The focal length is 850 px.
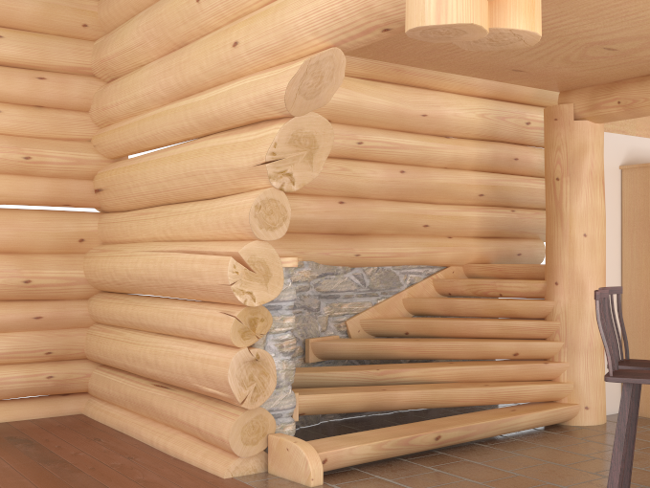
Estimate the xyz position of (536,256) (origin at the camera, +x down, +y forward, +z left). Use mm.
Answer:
(141, 9142, -2310)

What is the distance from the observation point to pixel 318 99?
17.8 feet

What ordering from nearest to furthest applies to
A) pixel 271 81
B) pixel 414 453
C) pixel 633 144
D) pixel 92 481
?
pixel 271 81 → pixel 92 481 → pixel 414 453 → pixel 633 144

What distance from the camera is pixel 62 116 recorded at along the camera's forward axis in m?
8.31

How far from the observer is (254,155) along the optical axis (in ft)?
18.9

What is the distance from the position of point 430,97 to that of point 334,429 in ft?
11.0

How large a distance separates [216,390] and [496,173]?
4.28 metres

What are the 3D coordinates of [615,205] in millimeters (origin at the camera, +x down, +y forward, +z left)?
(-377, 8056, -2807)

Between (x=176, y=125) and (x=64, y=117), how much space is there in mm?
2050

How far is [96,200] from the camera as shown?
853 centimetres

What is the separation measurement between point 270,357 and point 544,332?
9.61 feet

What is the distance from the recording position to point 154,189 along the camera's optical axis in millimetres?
7204

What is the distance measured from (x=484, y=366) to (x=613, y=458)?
282 centimetres

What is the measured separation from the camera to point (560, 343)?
7549mm

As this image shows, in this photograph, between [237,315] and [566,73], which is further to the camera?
[566,73]

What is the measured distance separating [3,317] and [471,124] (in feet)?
15.9

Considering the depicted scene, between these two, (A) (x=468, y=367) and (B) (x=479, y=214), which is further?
(B) (x=479, y=214)

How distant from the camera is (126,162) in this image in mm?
7835

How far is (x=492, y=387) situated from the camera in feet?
23.3

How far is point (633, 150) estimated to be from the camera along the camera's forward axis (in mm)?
8217

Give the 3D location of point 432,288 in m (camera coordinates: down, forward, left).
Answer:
(0.45, 8.45, -1.07)

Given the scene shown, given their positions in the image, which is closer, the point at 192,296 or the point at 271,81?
the point at 271,81

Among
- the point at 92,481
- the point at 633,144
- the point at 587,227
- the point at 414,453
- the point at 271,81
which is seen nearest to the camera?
the point at 271,81
